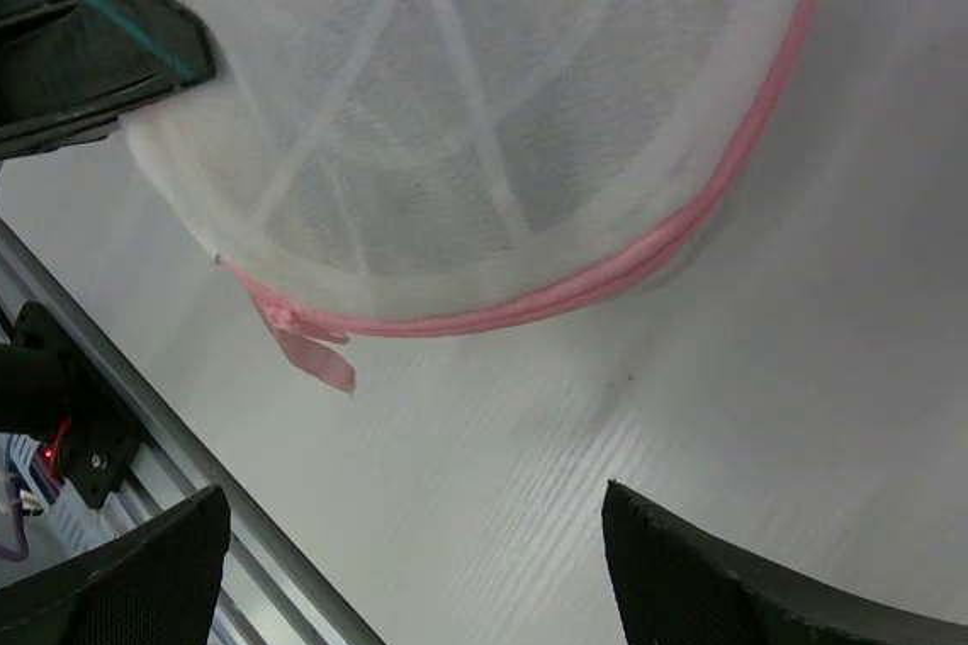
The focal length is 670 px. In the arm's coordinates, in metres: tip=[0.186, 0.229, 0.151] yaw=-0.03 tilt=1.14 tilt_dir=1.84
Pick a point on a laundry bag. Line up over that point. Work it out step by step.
Laundry bag: at (403, 168)
Where the gripper would land: (607, 513)
Offset right in the picture: about 0.012 m (as if seen from straight overhead; perspective puts the point's pixel left of the landing spot)
Offset up in the picture: about 0.067 m
Picture right, in the arm's axes = (cos(yaw), sin(yaw)) = (cos(-0.03), sin(-0.03)) = (1.000, -0.030)
Picture up, in the arm's axes = (-sin(yaw), cos(yaw)) = (0.030, 1.000)
Move = offset right * picture right + offset up * picture up = 0.012 * (1.000, -0.030) + 0.067 * (0.030, 1.000) = (0.014, 0.067) m
New position = tip + move = (0.186, 0.229) + (0.014, 0.067) = (0.200, 0.296) m
Length of the move = sqrt(0.014^2 + 0.067^2) = 0.068 m
Lined up before moving (within 0.02 m)? 0.068 >= 0.02, so no
